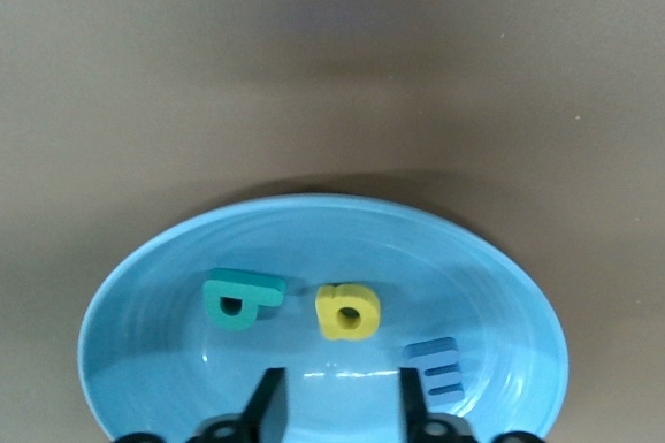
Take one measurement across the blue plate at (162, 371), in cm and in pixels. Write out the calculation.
Actual span: about 18.1 cm
Edge pixels: (79, 344), (564, 344)
Apparent span = 564 - 79 = 485 px
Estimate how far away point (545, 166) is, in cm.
15.8
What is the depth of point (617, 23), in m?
0.135
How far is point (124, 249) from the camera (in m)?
0.174
